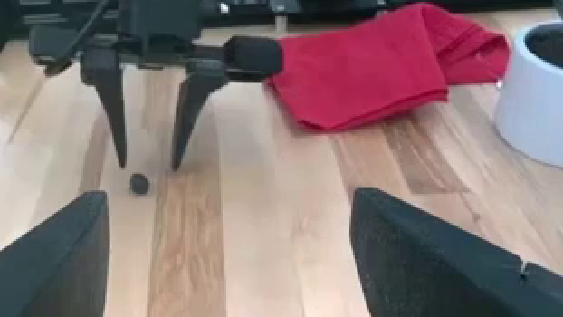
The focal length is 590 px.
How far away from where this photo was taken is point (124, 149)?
0.420 metres

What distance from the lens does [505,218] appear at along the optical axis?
41.7 centimetres

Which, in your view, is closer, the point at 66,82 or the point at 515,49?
the point at 515,49

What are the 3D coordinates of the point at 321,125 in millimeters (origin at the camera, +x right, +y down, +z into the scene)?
(30, -27, 485)

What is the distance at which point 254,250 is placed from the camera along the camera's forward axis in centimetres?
38.4

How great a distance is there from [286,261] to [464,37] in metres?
0.316

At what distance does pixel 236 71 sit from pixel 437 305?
0.362m

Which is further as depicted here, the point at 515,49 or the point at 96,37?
the point at 515,49

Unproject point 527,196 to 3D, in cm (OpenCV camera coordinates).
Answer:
(16.3, 2.4, 43.6)

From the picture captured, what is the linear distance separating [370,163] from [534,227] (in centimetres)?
11.3

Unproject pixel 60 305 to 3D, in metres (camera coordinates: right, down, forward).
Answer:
(-0.028, 0.019, 0.072)

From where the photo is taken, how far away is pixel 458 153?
18.61 inches

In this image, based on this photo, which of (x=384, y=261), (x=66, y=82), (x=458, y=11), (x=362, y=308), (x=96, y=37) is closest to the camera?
(x=384, y=261)

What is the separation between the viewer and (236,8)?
2.123 feet

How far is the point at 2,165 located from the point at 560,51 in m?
0.434

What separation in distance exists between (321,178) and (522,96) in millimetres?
156

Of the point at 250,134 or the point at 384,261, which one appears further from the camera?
the point at 250,134

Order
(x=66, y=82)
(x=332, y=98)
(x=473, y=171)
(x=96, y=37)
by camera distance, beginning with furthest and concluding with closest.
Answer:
(x=66, y=82) > (x=332, y=98) > (x=473, y=171) > (x=96, y=37)

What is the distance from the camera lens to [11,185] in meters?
0.422

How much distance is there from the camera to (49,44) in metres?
0.377

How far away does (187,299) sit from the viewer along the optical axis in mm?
351

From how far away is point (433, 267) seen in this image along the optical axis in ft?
0.274
